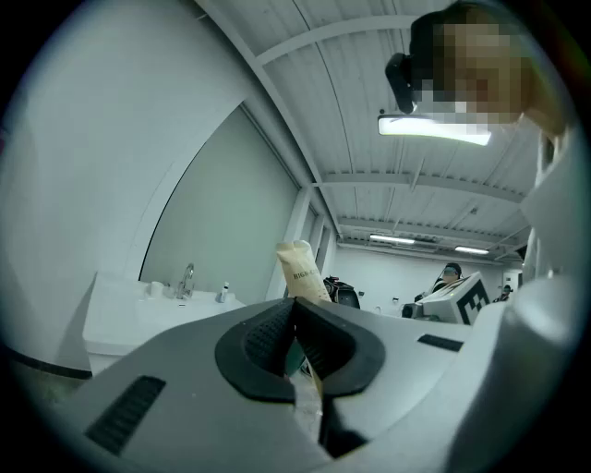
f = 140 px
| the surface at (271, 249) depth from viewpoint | 173.9cm |
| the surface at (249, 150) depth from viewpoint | 122.4cm |
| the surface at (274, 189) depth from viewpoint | 165.6cm |
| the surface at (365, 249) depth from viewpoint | 405.7cm |
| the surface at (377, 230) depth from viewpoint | 311.4cm |
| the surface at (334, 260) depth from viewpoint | 432.3cm |
